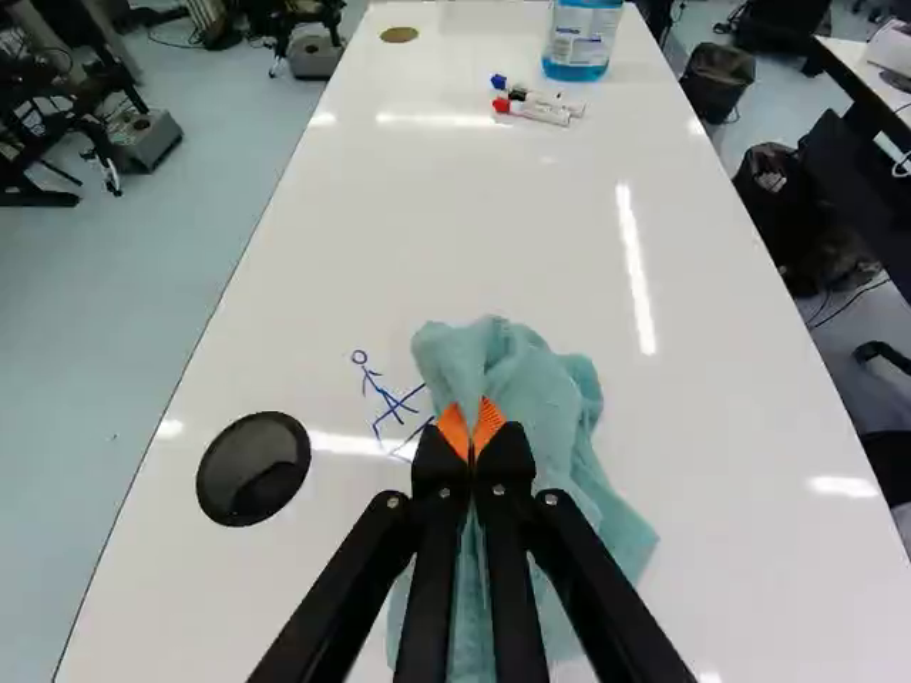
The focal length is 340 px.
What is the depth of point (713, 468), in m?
0.27
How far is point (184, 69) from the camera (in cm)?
226.4
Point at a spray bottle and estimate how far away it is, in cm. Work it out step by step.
Position in the image: (582, 41)
Edges: (548, 32), (612, 44)
Span in pixels = sqrt((612 - 548)^2 + (44 - 32)^2) = 65 px
True span: about 10.4 cm
Distance = focal length * true span / span in pixels = 340 * 10.4 / 65 = 54.4 cm
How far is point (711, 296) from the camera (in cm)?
35.2
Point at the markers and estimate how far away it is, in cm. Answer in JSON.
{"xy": [548, 108], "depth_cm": 50.2}
